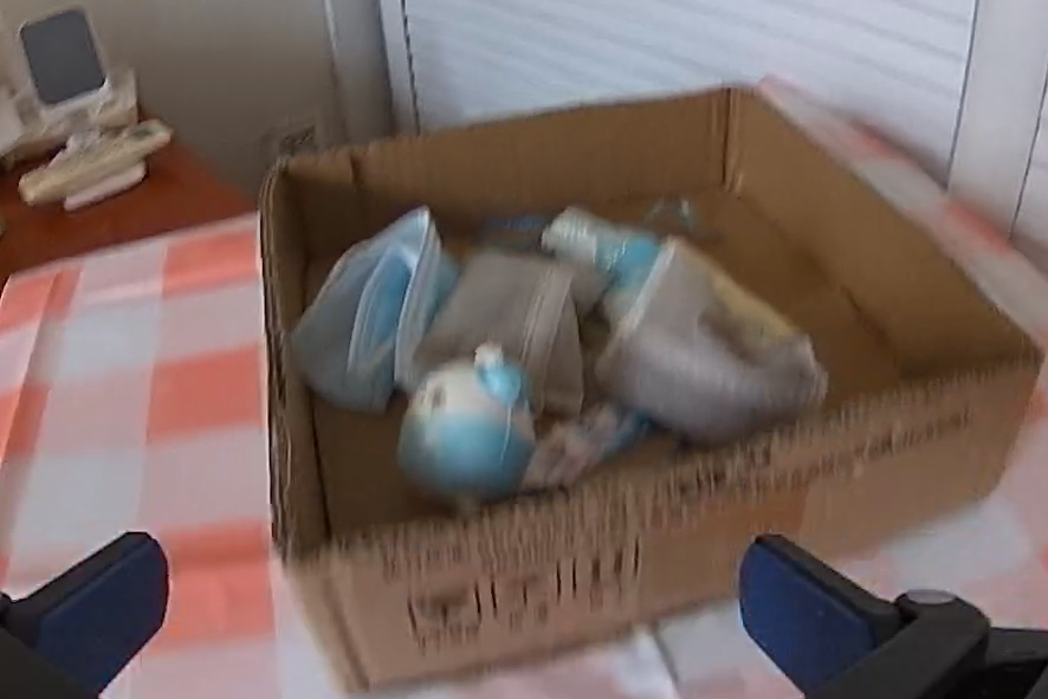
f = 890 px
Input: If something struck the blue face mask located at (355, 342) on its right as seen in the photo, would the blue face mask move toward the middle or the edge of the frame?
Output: the edge
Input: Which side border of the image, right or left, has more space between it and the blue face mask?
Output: right
